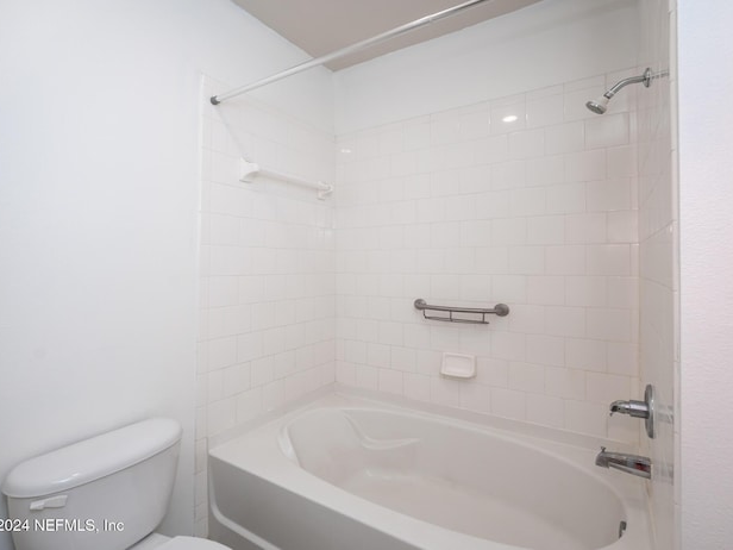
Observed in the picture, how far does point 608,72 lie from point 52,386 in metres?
2.43

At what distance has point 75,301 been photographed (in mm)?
1140

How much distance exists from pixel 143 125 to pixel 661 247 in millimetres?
1690

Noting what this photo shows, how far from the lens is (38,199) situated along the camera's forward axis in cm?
106

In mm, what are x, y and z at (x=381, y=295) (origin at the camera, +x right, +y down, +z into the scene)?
(89, 125, 2136)

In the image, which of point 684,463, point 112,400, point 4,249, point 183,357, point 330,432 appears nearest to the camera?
point 684,463

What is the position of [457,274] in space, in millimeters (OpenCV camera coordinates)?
(488, -4, 1893)

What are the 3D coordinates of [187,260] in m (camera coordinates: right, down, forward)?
(-0.75, -0.06, 1.47)

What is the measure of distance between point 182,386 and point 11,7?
134cm

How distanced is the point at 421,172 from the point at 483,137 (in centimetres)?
36

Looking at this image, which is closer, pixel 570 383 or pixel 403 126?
pixel 570 383

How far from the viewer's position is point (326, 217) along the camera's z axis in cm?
222

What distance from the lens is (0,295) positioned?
988 mm

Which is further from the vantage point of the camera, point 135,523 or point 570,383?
point 570,383

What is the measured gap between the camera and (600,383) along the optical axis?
5.13 ft

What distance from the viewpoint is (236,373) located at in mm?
1660

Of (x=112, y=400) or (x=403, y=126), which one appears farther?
(x=403, y=126)

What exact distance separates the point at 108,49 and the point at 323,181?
3.85ft

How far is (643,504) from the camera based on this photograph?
1.25 meters

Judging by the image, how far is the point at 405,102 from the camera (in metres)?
2.05

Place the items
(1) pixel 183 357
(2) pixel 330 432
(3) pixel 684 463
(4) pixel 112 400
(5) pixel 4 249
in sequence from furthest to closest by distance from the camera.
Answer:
1. (2) pixel 330 432
2. (1) pixel 183 357
3. (4) pixel 112 400
4. (5) pixel 4 249
5. (3) pixel 684 463

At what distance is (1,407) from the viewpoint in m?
0.99

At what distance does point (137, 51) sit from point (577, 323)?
83.3 inches
